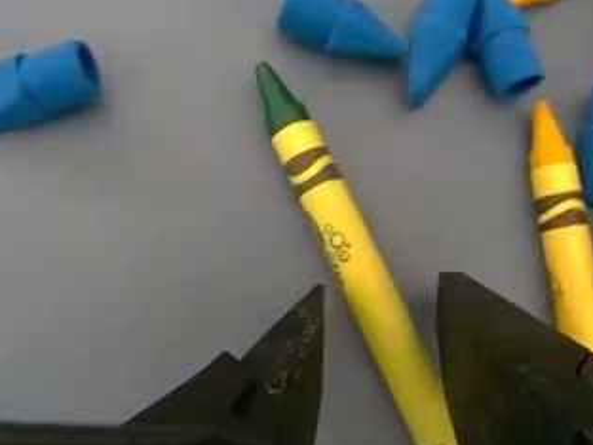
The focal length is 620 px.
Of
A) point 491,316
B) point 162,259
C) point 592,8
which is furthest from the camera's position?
point 592,8

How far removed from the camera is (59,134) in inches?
4.26

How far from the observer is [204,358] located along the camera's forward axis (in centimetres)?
10.4

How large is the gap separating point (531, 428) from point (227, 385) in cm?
3.5

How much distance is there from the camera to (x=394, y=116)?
0.12 meters

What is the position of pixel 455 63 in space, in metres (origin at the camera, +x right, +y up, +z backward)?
(0.030, 0.030, -0.116)

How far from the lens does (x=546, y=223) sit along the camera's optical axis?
0.11 metres

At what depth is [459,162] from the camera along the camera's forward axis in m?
0.12

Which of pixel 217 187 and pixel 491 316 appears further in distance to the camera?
pixel 217 187

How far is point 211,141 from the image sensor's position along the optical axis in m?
0.11

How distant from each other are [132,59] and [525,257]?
0.268ft

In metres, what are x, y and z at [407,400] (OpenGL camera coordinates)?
(0.019, -0.030, -0.104)

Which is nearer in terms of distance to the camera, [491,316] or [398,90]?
[491,316]

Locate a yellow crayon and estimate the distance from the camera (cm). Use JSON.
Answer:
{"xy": [358, 293], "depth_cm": 10.5}

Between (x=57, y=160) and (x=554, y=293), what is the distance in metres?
0.09

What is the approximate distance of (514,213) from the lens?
116mm

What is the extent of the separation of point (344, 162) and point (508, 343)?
48 mm

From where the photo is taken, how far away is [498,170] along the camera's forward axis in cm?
11.7
